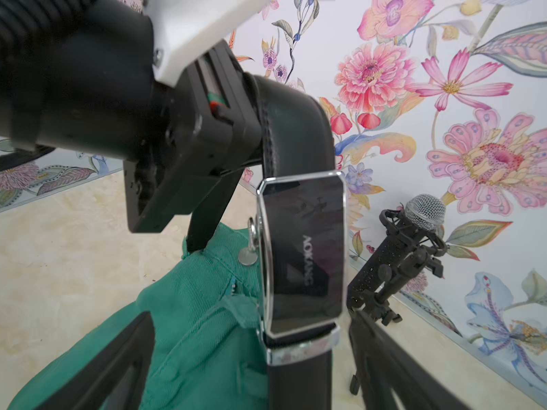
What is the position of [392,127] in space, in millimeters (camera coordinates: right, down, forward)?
(209, -130, 427)

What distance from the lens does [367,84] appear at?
16.61 inches

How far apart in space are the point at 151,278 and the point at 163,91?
40.8cm

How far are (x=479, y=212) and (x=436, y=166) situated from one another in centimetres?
9.3

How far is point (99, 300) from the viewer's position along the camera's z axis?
0.356 meters

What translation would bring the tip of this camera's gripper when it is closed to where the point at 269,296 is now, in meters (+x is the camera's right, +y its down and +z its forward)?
(0.007, -0.012, 0.001)

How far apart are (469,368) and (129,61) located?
2.024 ft

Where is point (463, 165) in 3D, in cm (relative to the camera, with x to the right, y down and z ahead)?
(29.9, -6.0, 39.6)

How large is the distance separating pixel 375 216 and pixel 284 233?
0.462 metres

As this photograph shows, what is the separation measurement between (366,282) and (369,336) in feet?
1.251

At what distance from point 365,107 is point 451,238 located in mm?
267

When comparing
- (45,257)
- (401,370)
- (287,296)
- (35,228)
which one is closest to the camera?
(401,370)

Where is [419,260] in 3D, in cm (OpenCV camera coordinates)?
(18.2, 6.5, 31.3)

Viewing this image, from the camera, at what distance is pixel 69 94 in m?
0.063

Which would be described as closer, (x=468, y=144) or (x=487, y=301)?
(x=468, y=144)

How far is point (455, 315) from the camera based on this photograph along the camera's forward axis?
1.632ft

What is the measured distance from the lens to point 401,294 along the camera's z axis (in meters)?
0.534

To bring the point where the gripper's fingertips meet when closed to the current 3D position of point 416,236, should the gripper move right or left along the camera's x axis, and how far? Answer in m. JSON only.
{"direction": "right", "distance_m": 0.220}

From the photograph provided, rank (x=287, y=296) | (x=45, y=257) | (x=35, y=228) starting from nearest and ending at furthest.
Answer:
1. (x=287, y=296)
2. (x=45, y=257)
3. (x=35, y=228)

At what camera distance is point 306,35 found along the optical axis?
1.454 ft

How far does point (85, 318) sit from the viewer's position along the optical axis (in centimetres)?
33.4

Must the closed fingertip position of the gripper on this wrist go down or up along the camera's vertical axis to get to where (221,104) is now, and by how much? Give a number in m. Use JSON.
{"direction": "up", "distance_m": 0.080}

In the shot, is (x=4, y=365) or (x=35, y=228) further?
(x=35, y=228)

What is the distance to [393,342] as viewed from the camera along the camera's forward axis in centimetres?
8.2

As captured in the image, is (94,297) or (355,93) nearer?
(94,297)

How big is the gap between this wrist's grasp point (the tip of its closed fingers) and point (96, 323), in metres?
0.377

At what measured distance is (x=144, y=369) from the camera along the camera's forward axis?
0.085 metres
